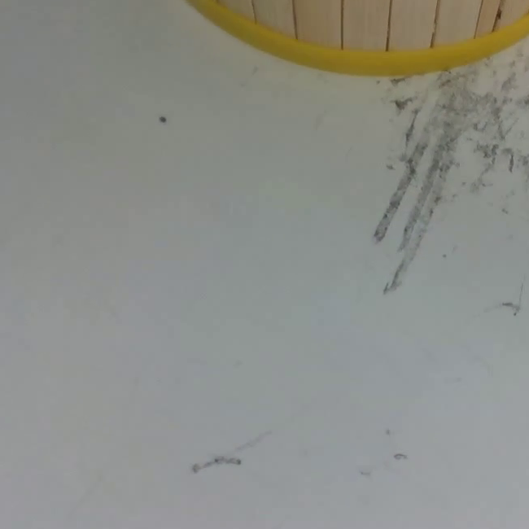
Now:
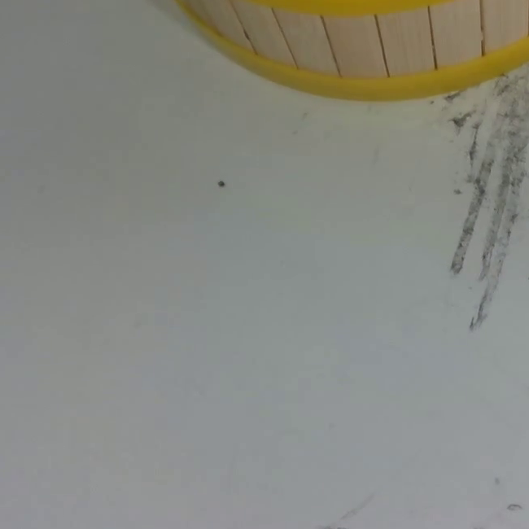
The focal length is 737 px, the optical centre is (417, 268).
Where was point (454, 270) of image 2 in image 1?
[376, 238]
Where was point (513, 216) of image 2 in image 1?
[437, 198]
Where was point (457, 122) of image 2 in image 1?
[399, 105]
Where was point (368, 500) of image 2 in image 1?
[264, 436]
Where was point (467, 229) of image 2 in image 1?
[394, 203]
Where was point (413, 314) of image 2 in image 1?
[331, 272]
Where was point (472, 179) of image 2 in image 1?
[405, 158]
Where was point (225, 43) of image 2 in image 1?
out of view
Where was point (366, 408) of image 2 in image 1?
[274, 352]
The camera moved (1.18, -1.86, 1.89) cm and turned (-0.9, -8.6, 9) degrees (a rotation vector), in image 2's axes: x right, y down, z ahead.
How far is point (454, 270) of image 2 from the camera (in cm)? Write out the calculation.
Match in image 1: (376, 238)
Lens distortion: small
Without the rotation = (376, 238) rotated by (0.9, 8.6, -9) degrees = (481, 224)
Disparity in y = 224 − 270 = -46 px
Pixels from centre = 224 − 268 = -44 px
Depth = (focal length × move down − pixels from centre × move ahead) / disparity = (737 × (-1.86) − (-44) × 1.89) / (-46) = (-1370.82 − (-83.16)) / (-46) = -1287.66 / (-46) = 28.0 cm
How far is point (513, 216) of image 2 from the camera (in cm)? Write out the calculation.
Match in image 1: (437, 198)
Lens distortion: small
Without the rotation = (437, 198) rotated by (0.9, 8.6, -9) degrees = (536, 174)
Disparity in y = 174 − 216 = -42 px
Pixels from centre = 174 − 268 = -94 px
Depth = (focal length × move down − pixels from centre × move ahead) / disparity = (737 × (-1.86) − (-94) × 1.89) / (-42) = (-1370.82 − (-177.66)) / (-42) = -1193.16 / (-42) = 28.4 cm
